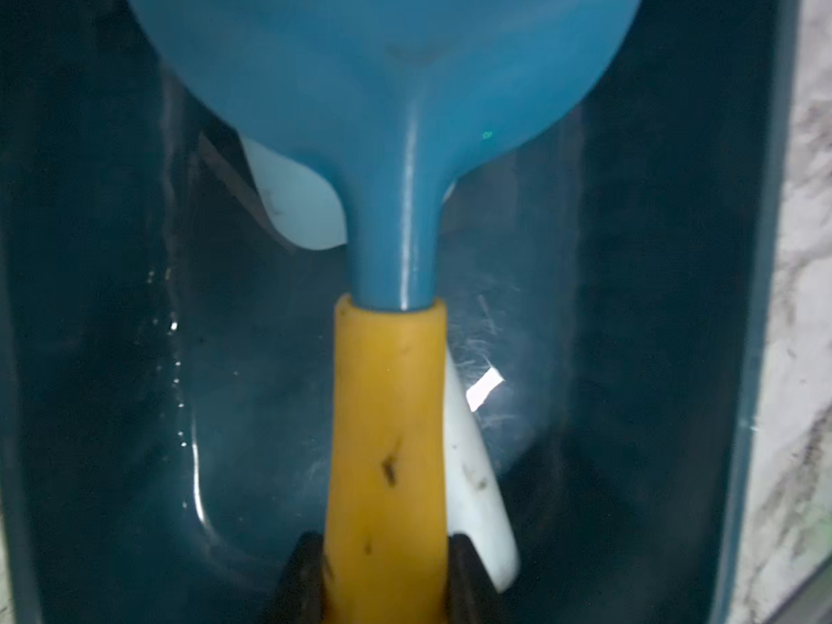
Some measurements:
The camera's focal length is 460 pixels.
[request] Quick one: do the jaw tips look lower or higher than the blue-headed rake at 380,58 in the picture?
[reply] Lower.
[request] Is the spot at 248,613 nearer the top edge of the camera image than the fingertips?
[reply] No.
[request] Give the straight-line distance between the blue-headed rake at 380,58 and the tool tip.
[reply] 8.7 cm.
